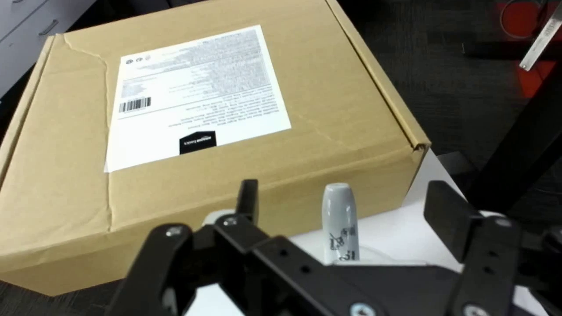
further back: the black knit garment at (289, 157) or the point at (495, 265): Can't see any black knit garment
brown cardboard box pixel: (307, 57)
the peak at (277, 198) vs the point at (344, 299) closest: No peak in this image
how much farther the point at (502, 78) is than the point at (374, 242): 92 cm
